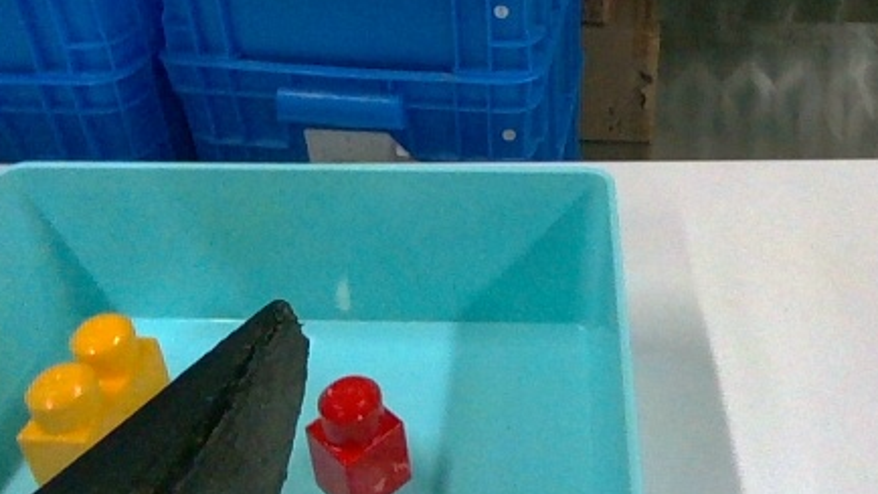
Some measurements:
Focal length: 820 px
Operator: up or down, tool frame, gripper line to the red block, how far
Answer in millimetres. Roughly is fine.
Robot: down by 206
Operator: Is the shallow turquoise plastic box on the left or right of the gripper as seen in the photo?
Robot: left
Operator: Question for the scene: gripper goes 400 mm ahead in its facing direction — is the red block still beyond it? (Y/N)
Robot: N
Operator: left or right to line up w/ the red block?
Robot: left
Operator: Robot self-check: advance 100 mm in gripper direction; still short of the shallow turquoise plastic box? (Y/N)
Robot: Y
